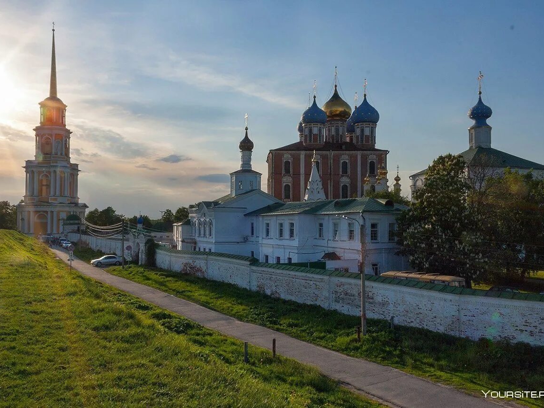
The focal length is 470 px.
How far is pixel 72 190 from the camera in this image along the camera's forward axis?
79.3m

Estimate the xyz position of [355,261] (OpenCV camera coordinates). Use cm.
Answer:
(515, 358, 2920)

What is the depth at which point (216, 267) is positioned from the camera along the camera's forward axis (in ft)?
102

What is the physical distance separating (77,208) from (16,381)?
72.5 metres

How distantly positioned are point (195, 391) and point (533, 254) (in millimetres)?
23710

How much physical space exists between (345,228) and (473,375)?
16961mm

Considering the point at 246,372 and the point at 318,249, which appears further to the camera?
the point at 318,249

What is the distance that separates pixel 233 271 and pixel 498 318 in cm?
1653

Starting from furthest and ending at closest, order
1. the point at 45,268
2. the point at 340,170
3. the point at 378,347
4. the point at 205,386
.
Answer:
the point at 340,170, the point at 45,268, the point at 378,347, the point at 205,386

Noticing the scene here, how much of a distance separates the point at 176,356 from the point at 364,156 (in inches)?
2239

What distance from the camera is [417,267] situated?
91.2 feet

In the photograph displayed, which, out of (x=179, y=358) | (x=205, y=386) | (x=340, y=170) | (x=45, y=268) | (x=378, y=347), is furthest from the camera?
(x=340, y=170)

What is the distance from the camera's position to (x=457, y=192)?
27186 millimetres

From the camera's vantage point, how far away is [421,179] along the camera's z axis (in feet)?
167

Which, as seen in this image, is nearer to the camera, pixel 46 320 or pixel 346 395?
pixel 346 395

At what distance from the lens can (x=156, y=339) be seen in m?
14.2

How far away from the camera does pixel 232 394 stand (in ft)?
33.8

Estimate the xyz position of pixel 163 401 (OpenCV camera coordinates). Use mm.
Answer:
(-2218, 4028, 9643)

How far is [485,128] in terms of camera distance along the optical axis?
49.7m

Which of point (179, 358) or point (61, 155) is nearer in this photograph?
point (179, 358)

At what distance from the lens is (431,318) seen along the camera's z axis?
56.6ft

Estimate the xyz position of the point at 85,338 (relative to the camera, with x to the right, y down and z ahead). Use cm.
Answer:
(-525, 379, 1333)

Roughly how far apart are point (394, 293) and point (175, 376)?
10383 millimetres
